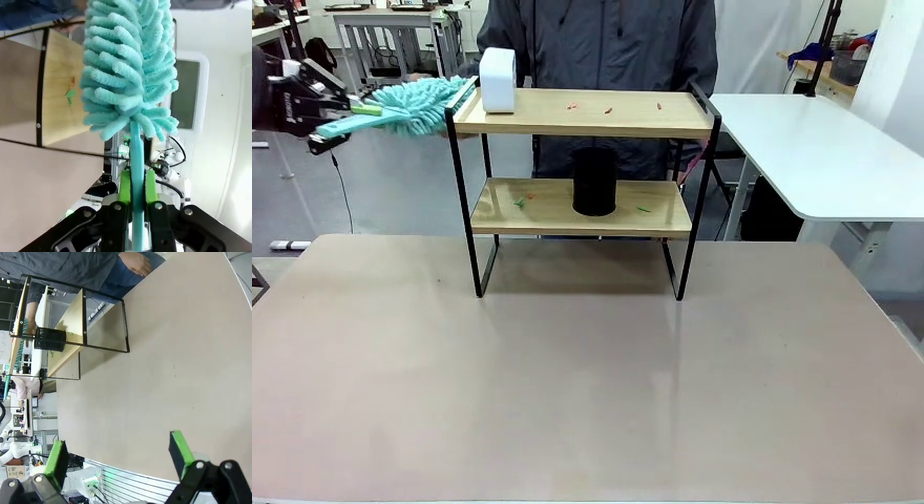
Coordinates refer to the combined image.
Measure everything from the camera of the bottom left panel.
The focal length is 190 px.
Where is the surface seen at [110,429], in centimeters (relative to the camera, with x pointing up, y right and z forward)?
(-18.7, -5.7, 67.1)

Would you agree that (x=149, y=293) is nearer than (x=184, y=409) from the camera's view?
No

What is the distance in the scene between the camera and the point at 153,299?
52.3 centimetres

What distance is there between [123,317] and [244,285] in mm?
1057

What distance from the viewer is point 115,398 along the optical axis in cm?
65.4

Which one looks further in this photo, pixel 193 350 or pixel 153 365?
pixel 153 365

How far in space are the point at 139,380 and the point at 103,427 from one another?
0.27 meters

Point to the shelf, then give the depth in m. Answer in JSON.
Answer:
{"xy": [70, 320], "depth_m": 0.607}

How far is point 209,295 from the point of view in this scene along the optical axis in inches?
14.73

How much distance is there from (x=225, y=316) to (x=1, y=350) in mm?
740

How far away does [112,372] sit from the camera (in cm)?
68.1

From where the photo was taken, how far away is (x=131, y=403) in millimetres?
586

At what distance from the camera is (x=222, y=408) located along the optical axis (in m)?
0.35

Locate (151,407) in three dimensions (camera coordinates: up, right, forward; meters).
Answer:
(-0.079, 0.070, 0.511)

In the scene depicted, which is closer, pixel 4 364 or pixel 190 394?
pixel 190 394

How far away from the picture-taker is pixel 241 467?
0.29 meters

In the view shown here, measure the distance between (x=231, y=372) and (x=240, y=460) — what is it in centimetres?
17.5

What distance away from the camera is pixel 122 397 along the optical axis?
24.59 inches
